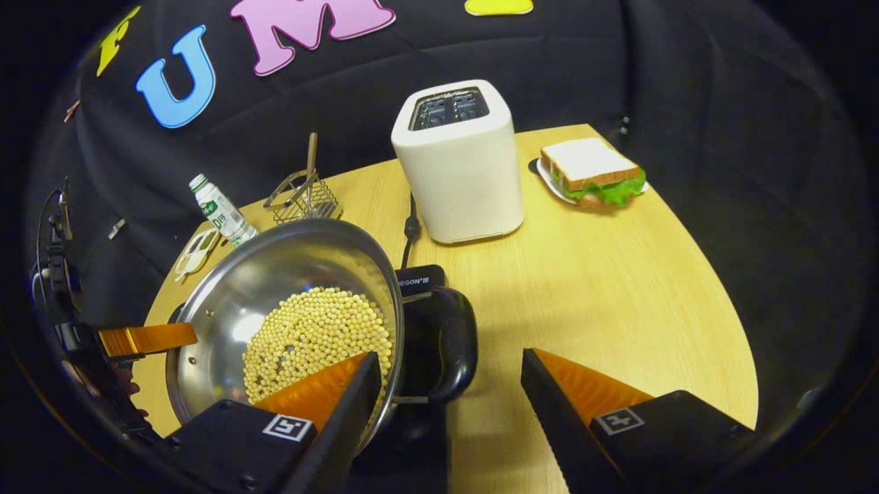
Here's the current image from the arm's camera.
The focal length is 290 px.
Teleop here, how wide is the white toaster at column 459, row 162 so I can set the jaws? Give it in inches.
around 4.6 inches
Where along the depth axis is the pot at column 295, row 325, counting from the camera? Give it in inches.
around 9.8 inches
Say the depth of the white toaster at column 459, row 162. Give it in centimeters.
around 26.6 centimeters
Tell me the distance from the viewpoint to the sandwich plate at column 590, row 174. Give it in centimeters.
around 30.4 centimeters
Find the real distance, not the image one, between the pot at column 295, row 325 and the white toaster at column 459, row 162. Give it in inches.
around 9.8 inches
